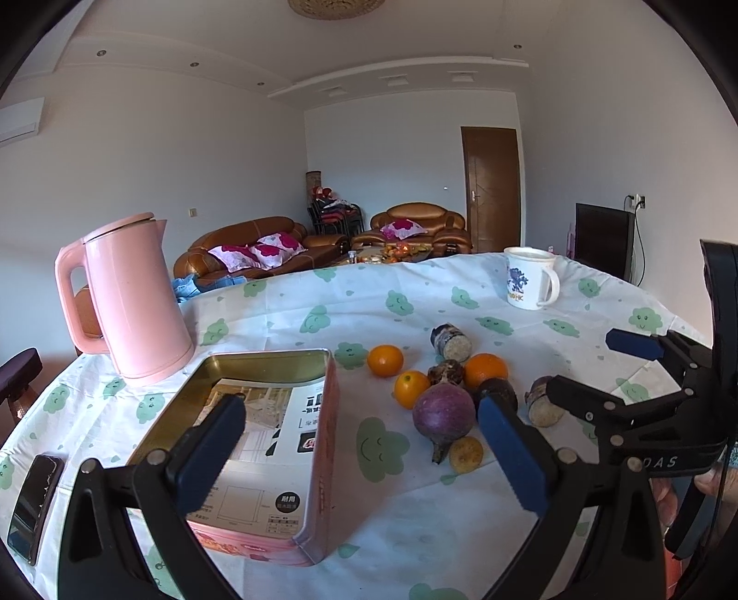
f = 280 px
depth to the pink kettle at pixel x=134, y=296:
0.28 m
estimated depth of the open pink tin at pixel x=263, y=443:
0.22 m
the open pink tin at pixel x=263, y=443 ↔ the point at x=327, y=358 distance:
0.10 m
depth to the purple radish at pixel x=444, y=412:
0.19 m
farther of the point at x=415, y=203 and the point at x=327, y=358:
the point at x=415, y=203
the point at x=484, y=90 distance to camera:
2.99 m
